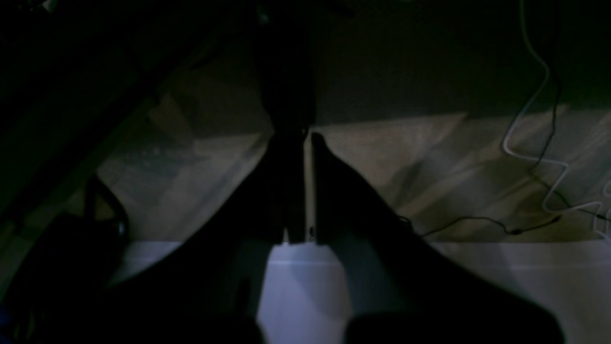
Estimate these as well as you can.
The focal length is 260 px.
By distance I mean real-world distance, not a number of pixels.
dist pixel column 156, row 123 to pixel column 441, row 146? 81.6 cm
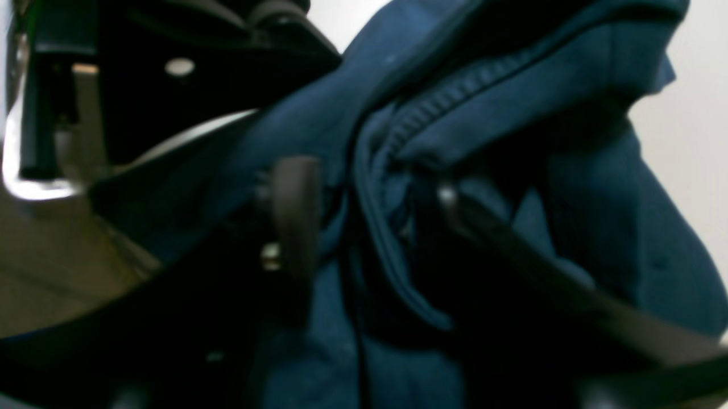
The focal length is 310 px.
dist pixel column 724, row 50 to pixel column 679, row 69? 2.9 cm
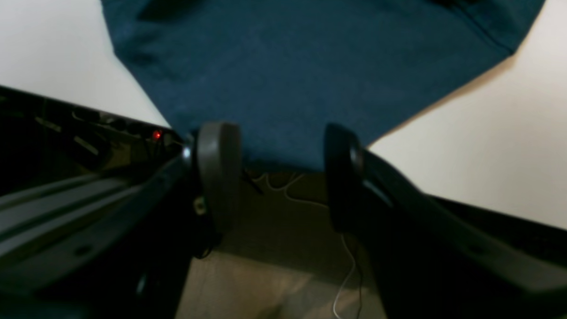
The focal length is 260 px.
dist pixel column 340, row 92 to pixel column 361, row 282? 102.5 cm
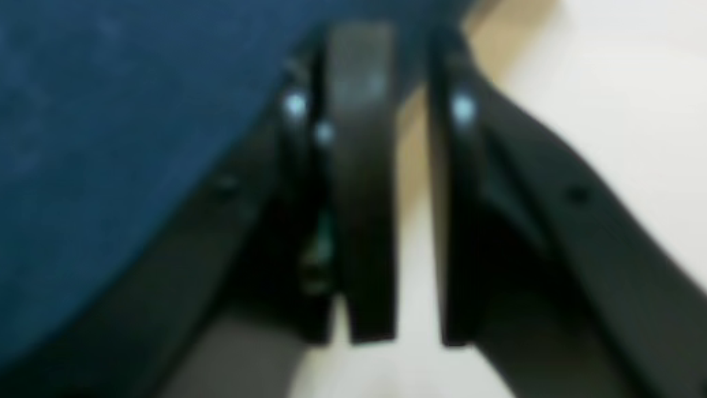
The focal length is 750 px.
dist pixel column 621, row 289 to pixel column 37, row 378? 5.1 cm
